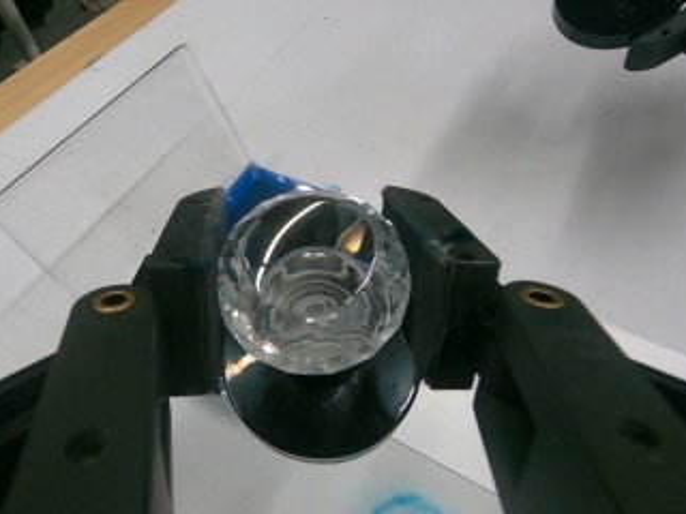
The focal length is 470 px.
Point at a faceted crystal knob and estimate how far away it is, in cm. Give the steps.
Location: (314, 275)
Edges: (314, 191), (314, 373)
Size in pixels = 373 - 191 = 182 px
Real size ≈ 3.7 cm
Depth = focal length · real size / size in pixels = 470 · 3.7 / 182 = 9.6 cm
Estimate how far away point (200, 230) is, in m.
0.092
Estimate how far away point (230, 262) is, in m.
0.092
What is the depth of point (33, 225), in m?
0.210
